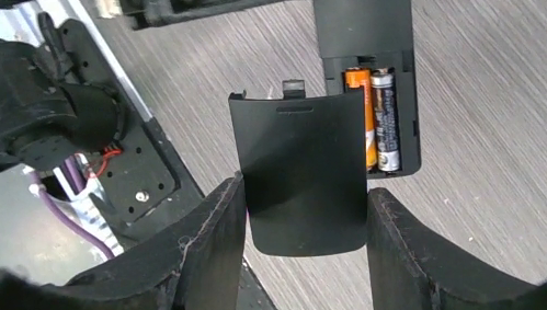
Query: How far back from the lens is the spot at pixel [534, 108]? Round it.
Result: 33 centimeters
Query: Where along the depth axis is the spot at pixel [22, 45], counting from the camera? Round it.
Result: 36 centimeters
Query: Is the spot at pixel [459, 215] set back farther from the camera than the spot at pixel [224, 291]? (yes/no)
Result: yes
